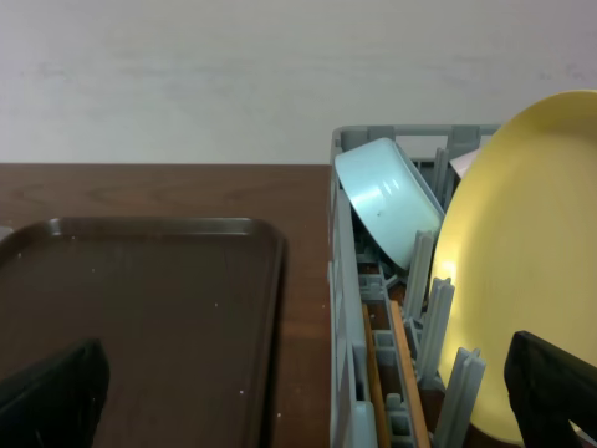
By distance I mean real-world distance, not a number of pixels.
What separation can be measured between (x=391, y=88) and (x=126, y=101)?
14.65 inches

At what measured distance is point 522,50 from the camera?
50.8 centimetres

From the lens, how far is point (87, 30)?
52.8 centimetres

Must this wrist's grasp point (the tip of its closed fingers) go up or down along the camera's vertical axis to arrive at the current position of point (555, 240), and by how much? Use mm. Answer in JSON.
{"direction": "up", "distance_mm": 25}

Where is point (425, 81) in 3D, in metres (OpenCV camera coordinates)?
(0.169, -0.189, 0.533)

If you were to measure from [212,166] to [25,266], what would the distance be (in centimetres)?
28.7

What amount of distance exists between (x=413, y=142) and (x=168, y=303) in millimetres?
315

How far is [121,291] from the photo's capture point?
0.369m

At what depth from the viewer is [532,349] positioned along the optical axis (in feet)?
0.281

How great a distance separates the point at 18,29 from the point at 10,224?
0.269m

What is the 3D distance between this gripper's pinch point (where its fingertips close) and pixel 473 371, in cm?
13.8

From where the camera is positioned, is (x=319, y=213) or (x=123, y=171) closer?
(x=319, y=213)

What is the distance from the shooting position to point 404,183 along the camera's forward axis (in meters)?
0.310

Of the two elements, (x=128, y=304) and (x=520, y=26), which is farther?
(x=520, y=26)

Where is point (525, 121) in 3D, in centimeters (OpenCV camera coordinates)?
(13.9, -6.3, 24.5)

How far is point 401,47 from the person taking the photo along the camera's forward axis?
0.513m

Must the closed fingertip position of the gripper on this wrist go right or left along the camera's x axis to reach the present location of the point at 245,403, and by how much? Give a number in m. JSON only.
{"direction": "left", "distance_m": 0.035}

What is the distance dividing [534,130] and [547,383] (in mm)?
210

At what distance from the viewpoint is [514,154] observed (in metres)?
0.264

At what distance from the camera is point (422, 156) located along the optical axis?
1.517ft

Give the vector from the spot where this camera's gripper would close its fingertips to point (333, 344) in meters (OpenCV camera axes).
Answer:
(0.027, 0.055, 0.207)

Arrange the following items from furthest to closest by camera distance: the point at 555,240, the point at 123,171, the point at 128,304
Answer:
the point at 123,171 > the point at 128,304 > the point at 555,240

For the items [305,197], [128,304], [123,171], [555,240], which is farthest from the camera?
[123,171]

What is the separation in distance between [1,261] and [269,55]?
39.0 cm

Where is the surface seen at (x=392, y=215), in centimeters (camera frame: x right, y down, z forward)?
(7.1, -0.6, 30.5)

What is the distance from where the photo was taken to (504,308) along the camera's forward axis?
0.839ft
